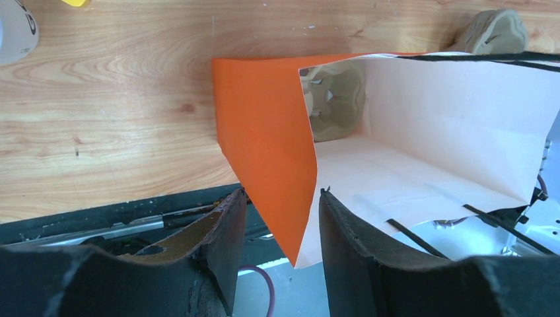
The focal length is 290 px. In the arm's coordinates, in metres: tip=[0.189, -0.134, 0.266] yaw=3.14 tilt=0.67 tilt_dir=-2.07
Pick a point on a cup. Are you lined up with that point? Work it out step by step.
Cup: pixel (18, 26)
Spot straight below the gripper: (218, 122)
Gap right in the picture ≈ -0.162 m
Gap up in the picture ≈ 0.094 m
Picture right, in the arm's axes = (cos(yaw), sin(yaw)) = (cos(3.14), sin(3.14)) = (-1.000, 0.002)
Picture up, in the arm's axes = (-sin(yaw), cos(yaw)) = (-0.002, -1.000)
Move = gap right × picture right + gap up × picture up = -0.162 × (-1.000, 0.002) + 0.094 × (-0.002, -1.000) = (0.162, -0.094) m
Target = tip + move = (0.189, -0.134) + (0.162, -0.094) = (0.351, -0.228) m
Distance to move = √(0.162² + (-0.094)²) = 0.187 m
Lined up (within 0.02 m)? 0.187 ≥ 0.02, so no
